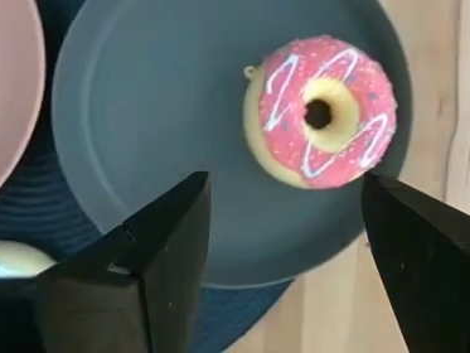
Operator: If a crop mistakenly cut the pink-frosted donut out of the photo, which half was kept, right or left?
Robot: left
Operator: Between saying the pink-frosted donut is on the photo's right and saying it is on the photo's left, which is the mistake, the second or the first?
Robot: the second
